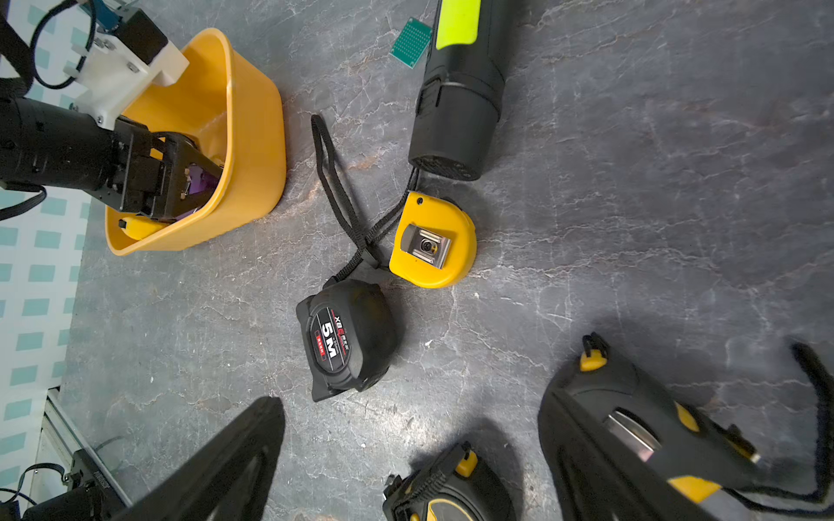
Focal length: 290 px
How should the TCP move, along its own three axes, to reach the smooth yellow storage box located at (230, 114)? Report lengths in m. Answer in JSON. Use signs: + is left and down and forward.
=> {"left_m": 0.148, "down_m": -0.075, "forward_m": 0.193}
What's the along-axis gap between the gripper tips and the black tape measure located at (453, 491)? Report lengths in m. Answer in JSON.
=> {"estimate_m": 0.026}
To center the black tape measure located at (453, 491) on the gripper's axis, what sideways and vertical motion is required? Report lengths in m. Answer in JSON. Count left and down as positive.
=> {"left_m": -0.023, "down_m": 0.093}
